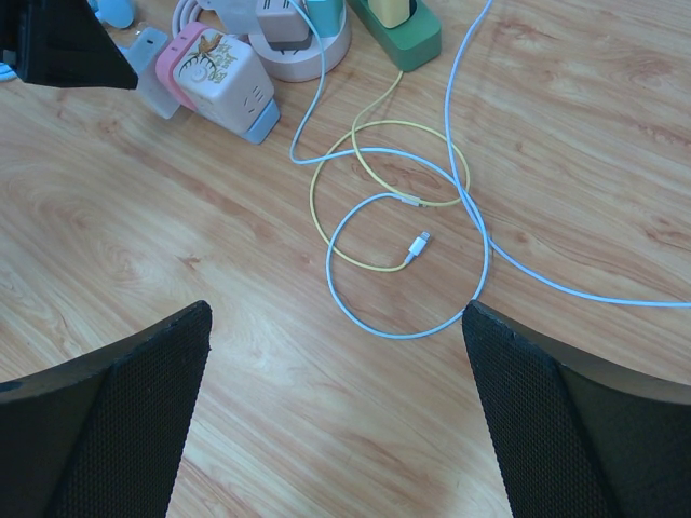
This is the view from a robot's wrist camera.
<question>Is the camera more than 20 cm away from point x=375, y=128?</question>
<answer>yes</answer>
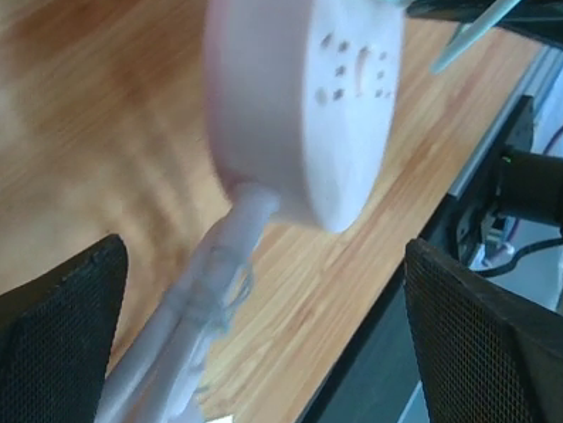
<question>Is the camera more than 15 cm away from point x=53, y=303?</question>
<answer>no</answer>
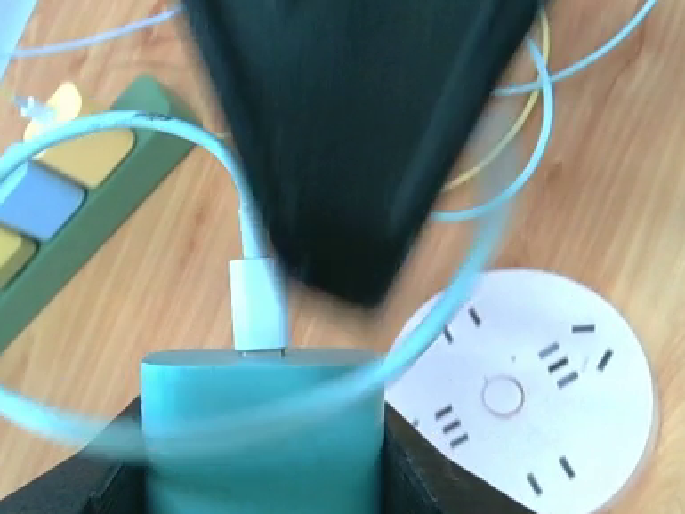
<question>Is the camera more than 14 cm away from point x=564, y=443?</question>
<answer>yes</answer>
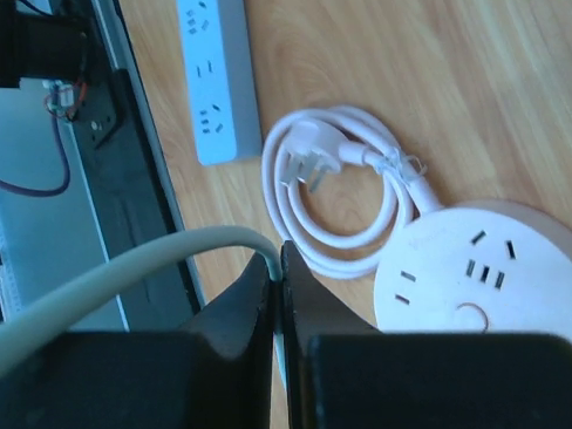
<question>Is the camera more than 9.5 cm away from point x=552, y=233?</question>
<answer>yes</answer>
